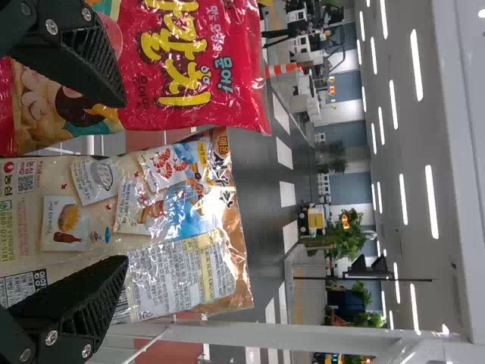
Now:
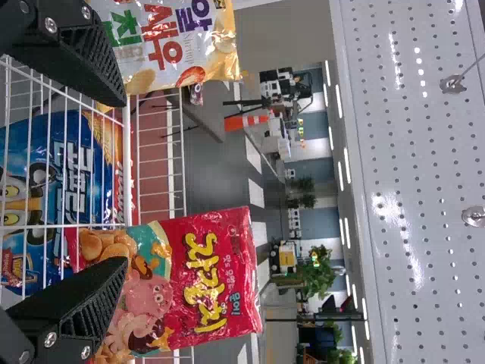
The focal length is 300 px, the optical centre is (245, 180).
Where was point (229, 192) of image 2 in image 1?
[256, 150]
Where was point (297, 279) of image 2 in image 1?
[326, 241]
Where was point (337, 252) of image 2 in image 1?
[368, 218]
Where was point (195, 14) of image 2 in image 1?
out of view
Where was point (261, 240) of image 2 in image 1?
[288, 201]
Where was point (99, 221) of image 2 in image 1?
out of view
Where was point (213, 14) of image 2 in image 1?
out of view
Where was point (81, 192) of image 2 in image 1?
out of view
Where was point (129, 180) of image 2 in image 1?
out of view
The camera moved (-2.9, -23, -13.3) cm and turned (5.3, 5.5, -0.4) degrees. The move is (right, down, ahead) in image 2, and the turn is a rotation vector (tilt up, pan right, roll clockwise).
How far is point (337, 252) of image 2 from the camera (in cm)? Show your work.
In image 1: (368, 218)
Lens distortion: small
With the camera's turn undone = (368, 218) rotated by (-5.3, -5.5, 0.4) degrees = (337, 246)
Shift in y = 246 − 252 = -6 px, too small to triangulate
Estimated depth ≈ 748.4 cm
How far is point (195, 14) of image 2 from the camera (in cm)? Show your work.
In image 1: out of view, so can't triangulate
Estimated depth ≈ 42.8 cm
